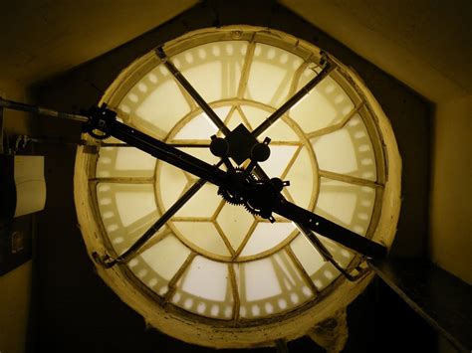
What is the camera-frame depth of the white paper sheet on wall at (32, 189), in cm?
178.5
